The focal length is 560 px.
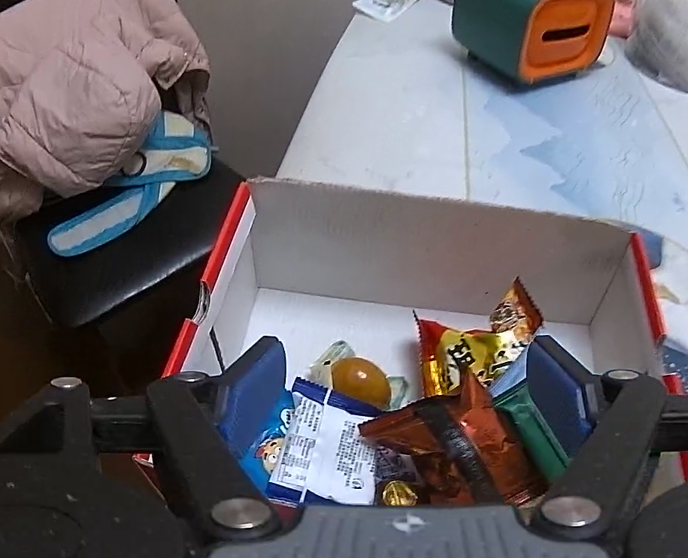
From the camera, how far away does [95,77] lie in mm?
825

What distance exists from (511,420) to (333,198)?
18.7 cm

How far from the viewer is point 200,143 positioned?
104.9cm

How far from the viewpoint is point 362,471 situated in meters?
0.319

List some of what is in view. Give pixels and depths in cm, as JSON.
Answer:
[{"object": "open cardboard box", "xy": [436, 239], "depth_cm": 39.3}, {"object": "pink jacket", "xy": [68, 104], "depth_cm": 80.9}, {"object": "round orange sweet", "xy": [361, 381], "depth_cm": 36.5}, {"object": "full plastic bag", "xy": [684, 21], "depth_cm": 66.4}, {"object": "orange-red packet", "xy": [474, 351], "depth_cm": 35.3}, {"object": "blue-and-white packet", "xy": [316, 441], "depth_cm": 32.4}]

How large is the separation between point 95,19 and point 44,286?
1.569ft

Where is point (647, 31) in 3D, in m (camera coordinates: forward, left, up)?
(0.726, -0.471, 0.382)

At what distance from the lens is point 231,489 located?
6.8 centimetres

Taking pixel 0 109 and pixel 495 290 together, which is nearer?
pixel 495 290

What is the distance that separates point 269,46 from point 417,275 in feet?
3.328

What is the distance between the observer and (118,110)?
0.825m

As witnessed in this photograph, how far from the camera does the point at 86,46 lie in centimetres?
84.5

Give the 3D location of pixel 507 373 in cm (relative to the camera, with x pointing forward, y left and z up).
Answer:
(32.0, -9.5, -5.7)

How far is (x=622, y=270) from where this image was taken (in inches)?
14.53

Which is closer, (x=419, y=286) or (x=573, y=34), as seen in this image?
(x=419, y=286)

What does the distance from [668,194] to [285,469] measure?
0.510 metres

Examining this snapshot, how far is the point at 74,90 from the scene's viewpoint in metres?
0.814

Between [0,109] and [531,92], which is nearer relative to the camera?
[531,92]
